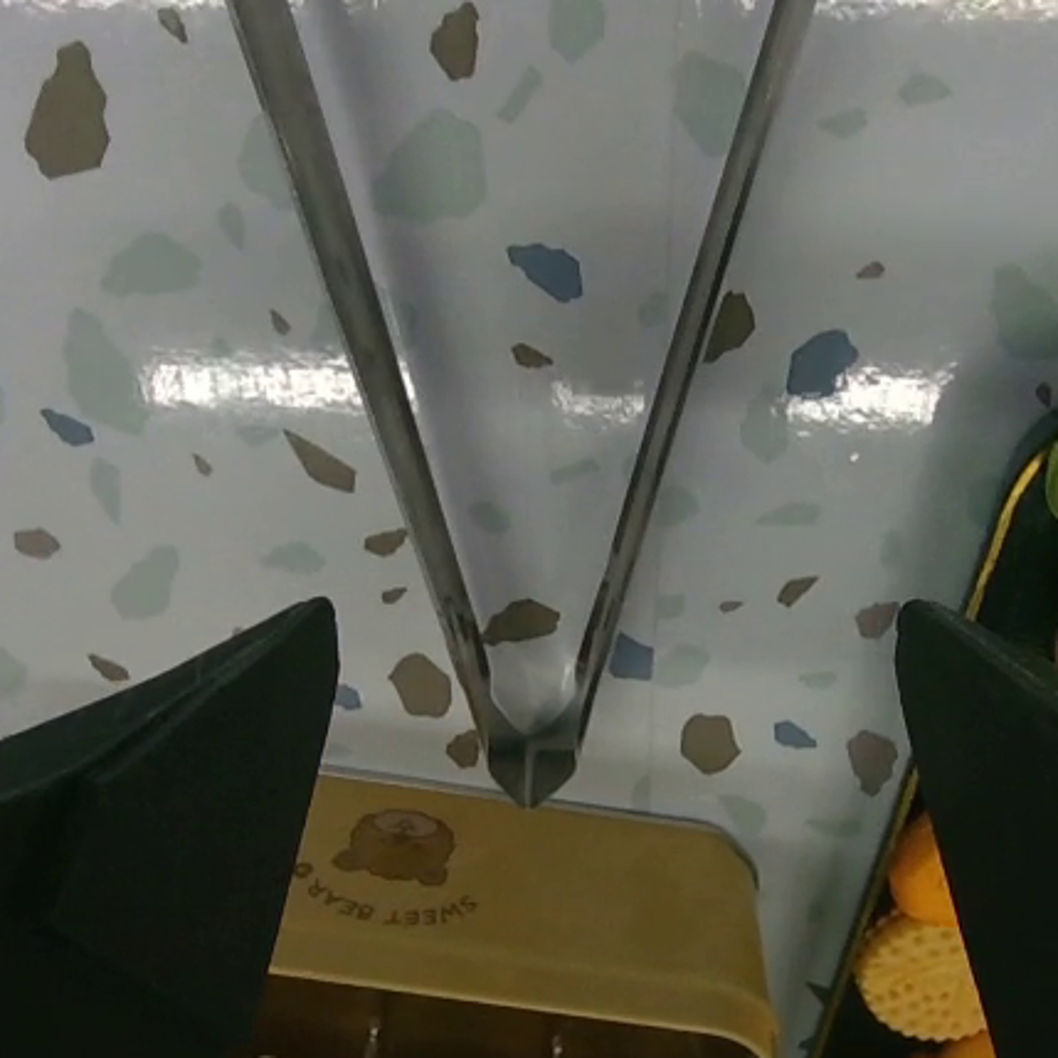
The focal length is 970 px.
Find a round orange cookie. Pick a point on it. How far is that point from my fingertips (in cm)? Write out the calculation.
Where the fingertips would meet: pixel (614, 625), depth ≈ 14.9 cm
Round orange cookie: pixel (918, 886), depth ≈ 23.1 cm
Ahead = object depth - fingertip depth = 23.1 - 14.9 = 8.2 cm
Right of the fingertips ≈ 7.2 cm
Down from the fingertips ≈ 7.3 cm
Straight-line distance = √(ahead² + right² + down²) = √(8.2² + 7.2² + 7.3²) = 13.1 cm
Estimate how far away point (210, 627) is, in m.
0.226
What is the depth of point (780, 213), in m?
0.181
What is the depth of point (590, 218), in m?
0.182
